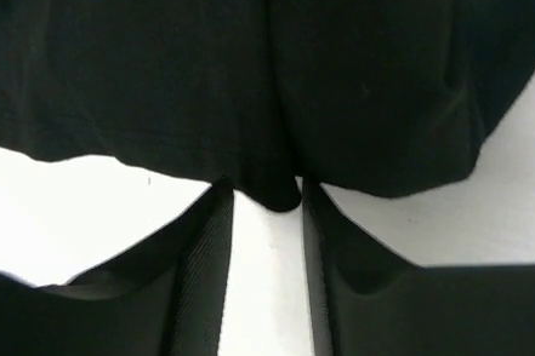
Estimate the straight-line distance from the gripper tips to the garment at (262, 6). It's 5.4 cm.
